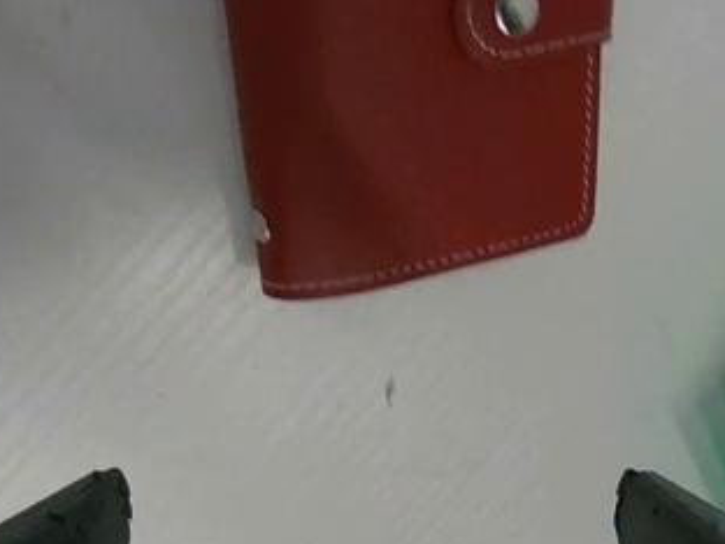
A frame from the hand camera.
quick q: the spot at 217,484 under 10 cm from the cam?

nope

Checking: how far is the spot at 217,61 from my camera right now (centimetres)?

18.2 cm or so.

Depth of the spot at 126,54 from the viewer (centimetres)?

Roughly 17.5 cm from the viewpoint.

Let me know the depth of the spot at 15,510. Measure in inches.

7.8 in or so.

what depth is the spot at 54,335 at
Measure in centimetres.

18.7 cm, roughly.

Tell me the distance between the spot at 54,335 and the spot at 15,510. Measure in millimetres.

Looks like 42 mm.

